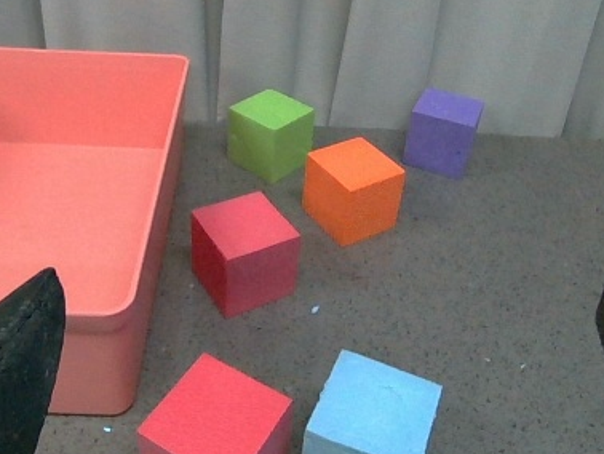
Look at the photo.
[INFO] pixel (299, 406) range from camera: 42.0 cm
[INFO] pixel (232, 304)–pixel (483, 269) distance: 21.8 cm
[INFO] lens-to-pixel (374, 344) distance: 46.8 cm
